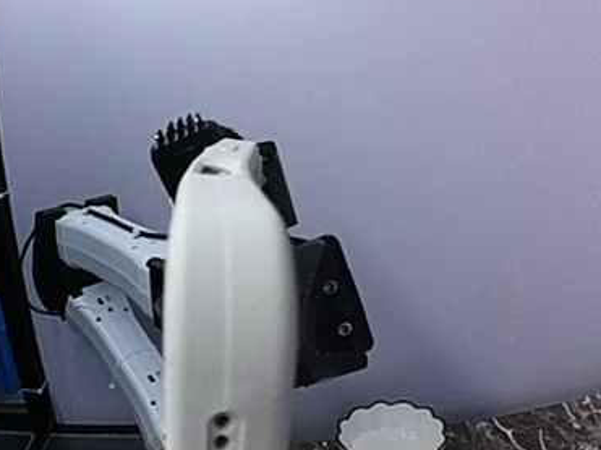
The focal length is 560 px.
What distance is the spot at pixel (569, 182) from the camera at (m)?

around 0.716 metres

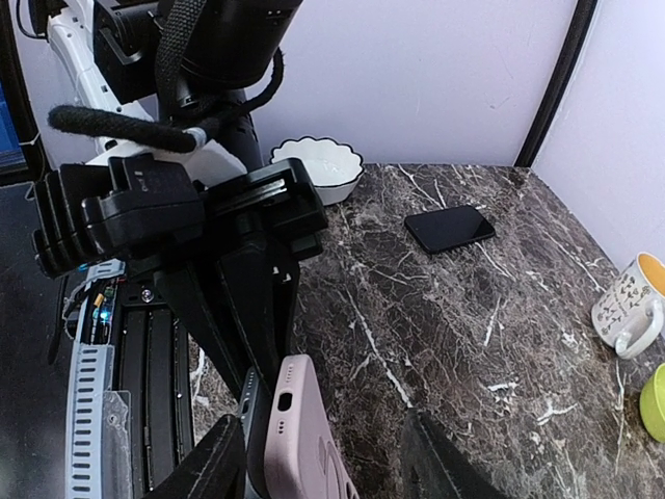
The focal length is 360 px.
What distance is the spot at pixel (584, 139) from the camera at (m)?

around 0.576 metres

